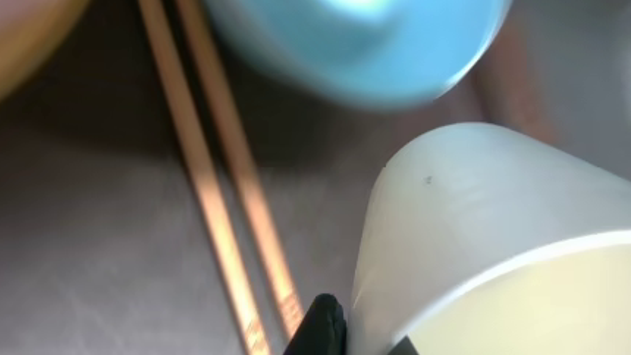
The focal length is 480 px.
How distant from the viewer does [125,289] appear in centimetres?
15.9

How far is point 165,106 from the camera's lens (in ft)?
0.524

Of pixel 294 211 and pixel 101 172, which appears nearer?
pixel 101 172

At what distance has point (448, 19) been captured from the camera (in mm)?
172

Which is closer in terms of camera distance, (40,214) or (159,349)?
(40,214)

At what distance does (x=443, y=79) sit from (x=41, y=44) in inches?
4.81

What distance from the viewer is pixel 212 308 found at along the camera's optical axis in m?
0.174

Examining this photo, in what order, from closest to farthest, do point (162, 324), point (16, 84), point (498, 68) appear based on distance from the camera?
1. point (16, 84)
2. point (162, 324)
3. point (498, 68)

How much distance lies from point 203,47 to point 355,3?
0.065 metres

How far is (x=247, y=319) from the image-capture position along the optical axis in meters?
0.181

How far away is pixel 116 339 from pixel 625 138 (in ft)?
0.794

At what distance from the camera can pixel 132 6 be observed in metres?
0.152

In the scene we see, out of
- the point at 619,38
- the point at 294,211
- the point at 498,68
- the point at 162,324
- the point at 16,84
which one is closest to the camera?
the point at 16,84

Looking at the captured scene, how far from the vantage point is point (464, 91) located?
23.0 centimetres

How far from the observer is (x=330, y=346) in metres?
0.073

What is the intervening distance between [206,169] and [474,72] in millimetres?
144

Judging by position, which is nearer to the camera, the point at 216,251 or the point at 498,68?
the point at 216,251

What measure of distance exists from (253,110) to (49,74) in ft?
0.213

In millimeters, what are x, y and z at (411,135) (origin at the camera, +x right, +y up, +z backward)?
(44, 19, -215)

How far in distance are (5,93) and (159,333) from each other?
0.290 ft

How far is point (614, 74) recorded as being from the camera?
21.9cm

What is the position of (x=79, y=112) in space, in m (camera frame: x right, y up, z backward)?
(-0.071, 0.020, -0.147)

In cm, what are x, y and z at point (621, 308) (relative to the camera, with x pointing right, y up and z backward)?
(6.4, -2.8, -9.7)
